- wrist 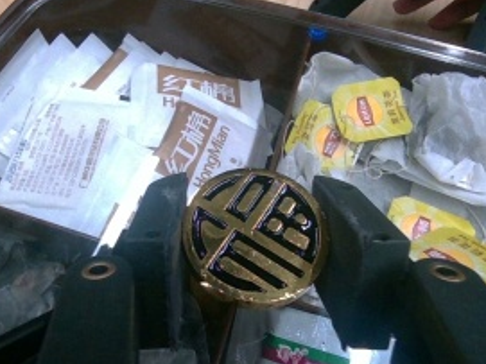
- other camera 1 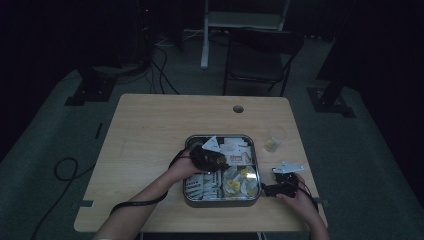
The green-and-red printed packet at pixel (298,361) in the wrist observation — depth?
roughly 112 mm

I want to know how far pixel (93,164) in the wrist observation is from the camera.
roughly 156 mm

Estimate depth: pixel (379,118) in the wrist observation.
roughly 174 mm

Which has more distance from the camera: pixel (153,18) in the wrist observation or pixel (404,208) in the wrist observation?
pixel (153,18) in the wrist observation

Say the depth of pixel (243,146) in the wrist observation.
roughly 181 mm

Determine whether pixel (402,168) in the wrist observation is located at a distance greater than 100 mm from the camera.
yes

